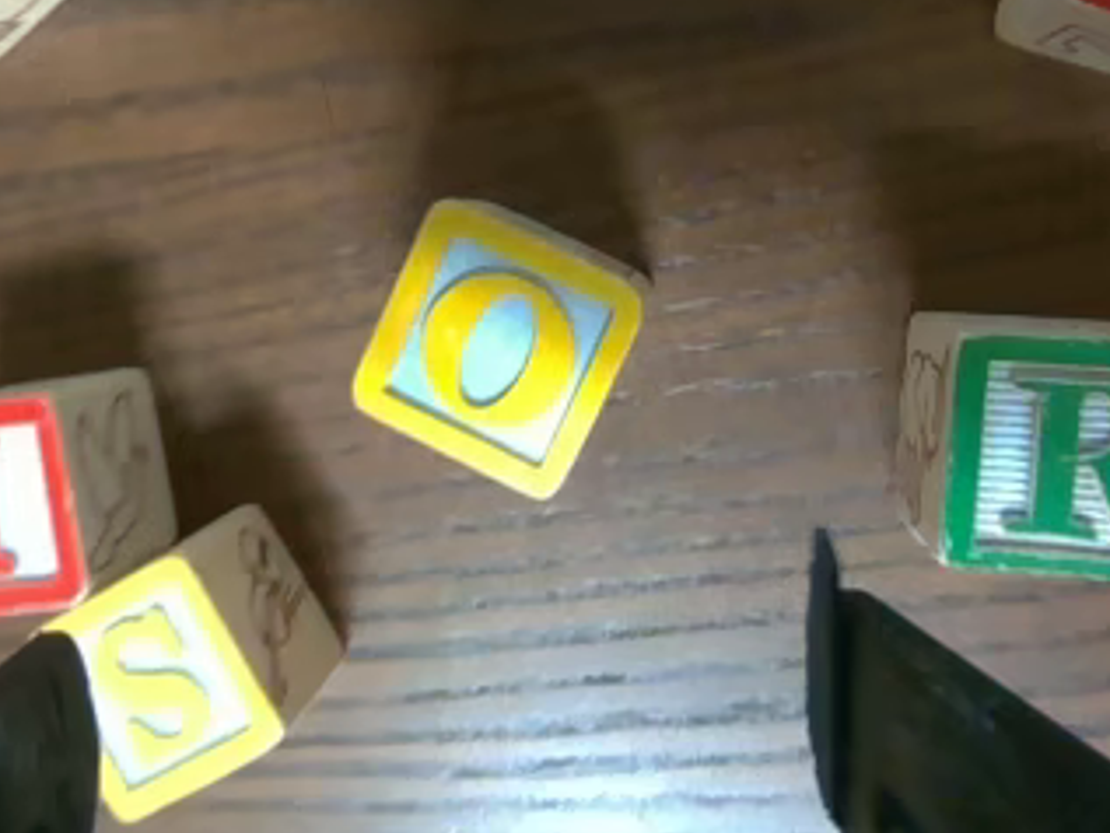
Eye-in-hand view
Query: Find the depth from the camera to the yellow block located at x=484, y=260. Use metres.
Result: 0.142
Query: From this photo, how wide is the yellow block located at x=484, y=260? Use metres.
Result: 0.029
